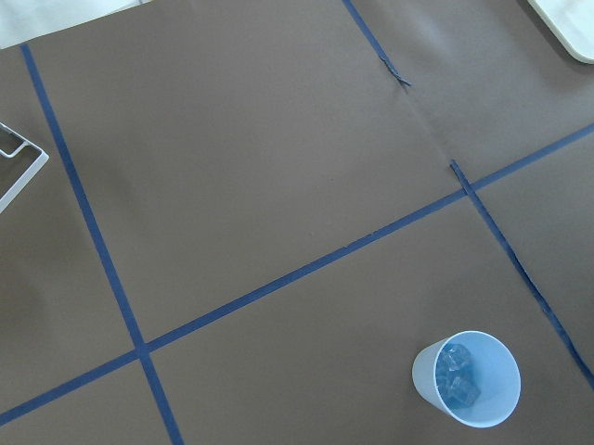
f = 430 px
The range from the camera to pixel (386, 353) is 44 cm.
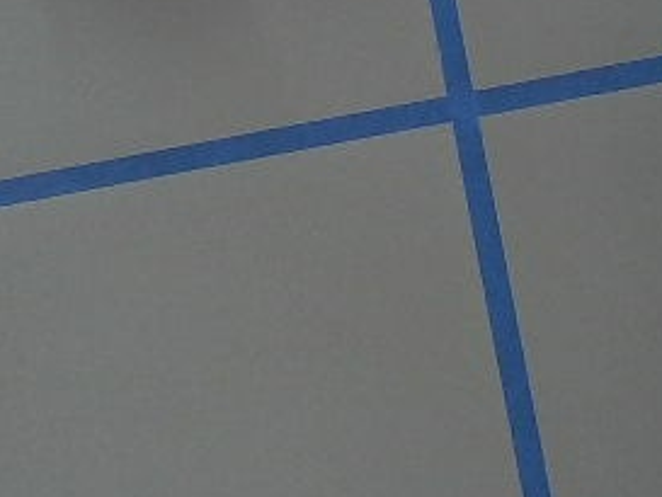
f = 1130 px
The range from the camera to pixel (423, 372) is 42 cm.
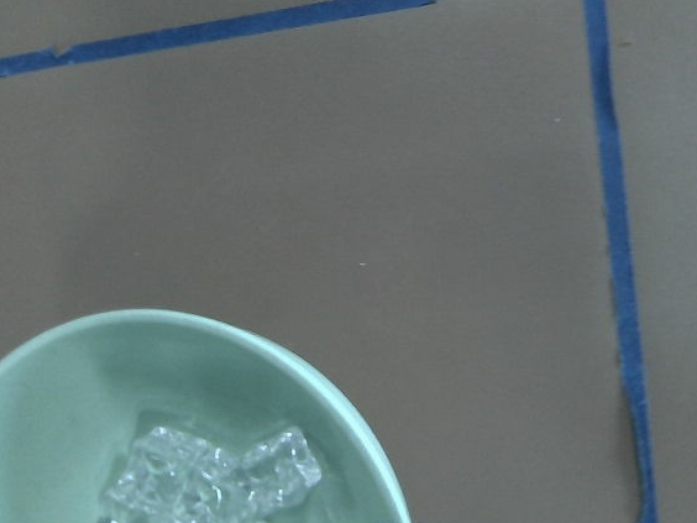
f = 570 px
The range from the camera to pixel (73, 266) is 30 cm.
